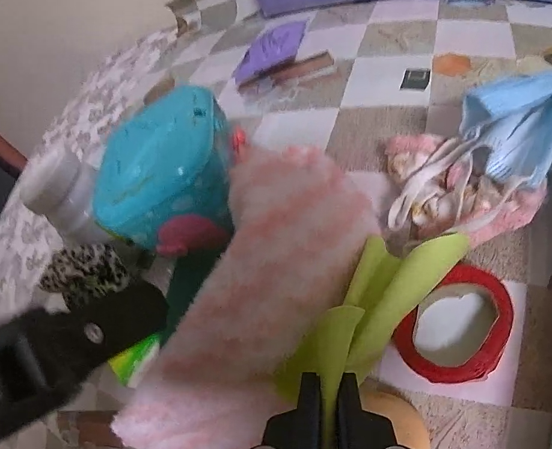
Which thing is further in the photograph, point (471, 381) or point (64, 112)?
point (64, 112)

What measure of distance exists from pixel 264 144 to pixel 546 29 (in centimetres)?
26.7

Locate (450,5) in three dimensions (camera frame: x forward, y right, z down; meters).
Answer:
(0.286, 0.157, -0.222)

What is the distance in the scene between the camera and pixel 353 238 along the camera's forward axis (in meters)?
0.15

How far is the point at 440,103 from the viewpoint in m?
0.23

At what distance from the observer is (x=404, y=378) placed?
0.510 ft

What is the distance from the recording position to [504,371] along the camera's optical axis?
0.14 metres

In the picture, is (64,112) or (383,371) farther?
(64,112)

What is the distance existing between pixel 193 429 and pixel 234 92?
29.2 centimetres

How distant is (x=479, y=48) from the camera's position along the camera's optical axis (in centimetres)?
24.1

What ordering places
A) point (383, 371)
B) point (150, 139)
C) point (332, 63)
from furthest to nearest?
1. point (332, 63)
2. point (150, 139)
3. point (383, 371)

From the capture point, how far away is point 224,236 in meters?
0.22

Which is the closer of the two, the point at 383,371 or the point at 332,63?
the point at 383,371

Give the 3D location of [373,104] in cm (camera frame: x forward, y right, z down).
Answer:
(25.4, 6.8, -8.9)

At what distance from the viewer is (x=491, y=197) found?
5.68 inches

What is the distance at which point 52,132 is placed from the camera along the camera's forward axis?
0.60 meters

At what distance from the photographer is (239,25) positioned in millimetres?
432

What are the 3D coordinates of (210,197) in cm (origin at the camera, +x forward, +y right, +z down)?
(18.8, -3.4, -1.4)

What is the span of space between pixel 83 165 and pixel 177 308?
0.418 feet

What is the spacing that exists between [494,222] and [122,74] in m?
0.59

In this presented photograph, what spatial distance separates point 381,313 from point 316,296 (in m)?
0.03

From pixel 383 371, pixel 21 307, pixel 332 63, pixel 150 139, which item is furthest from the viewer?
pixel 21 307

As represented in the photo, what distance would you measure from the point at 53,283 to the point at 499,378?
0.25m
